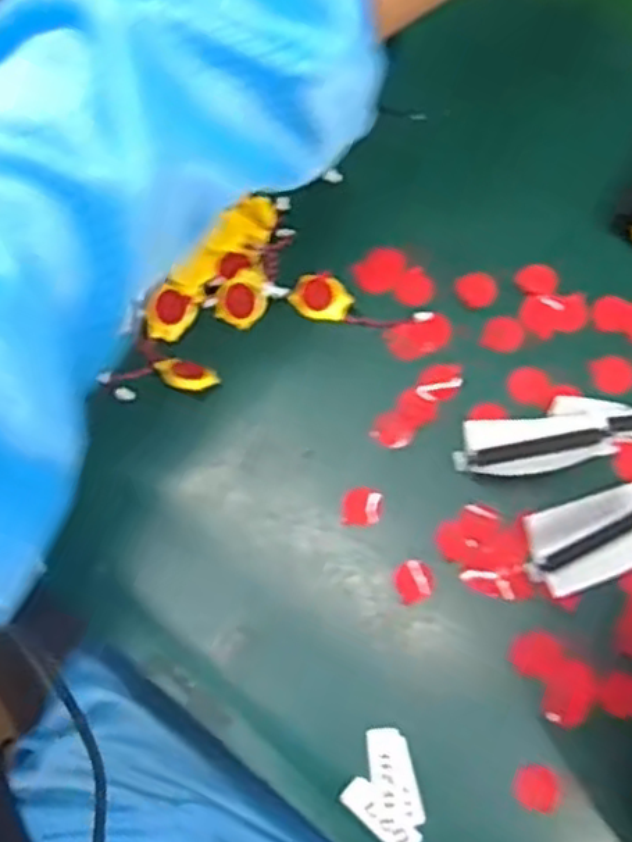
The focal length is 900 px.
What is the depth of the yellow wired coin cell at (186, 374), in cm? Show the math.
Edge pixels: (153, 370), (219, 383)
Actual span ~ 2.8 cm
Apparent span = sqrt((219 - 153)**2 + (383 - 370)**2) = 67 px
Distance from the camera = focal length * actual span / apparent span = 900 * 2.8 / 67 = 37.6 cm
